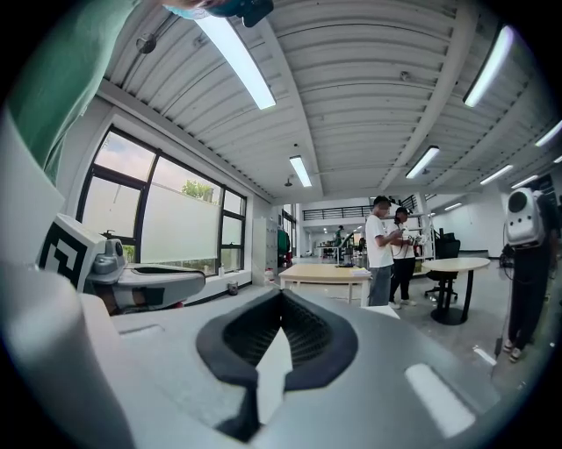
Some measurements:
the wooden table at (325, 274) or the point at (376, 143) in front - the wooden table at (325, 274)
the point at (260, 265) depth estimate - 11.4 feet
the point at (262, 241) compared to the point at (329, 279), nearer - the point at (329, 279)
the point at (233, 278) depth from viewpoint - 9.5 feet
depth order the point at (384, 189) vs the point at (170, 216) - farther - the point at (384, 189)
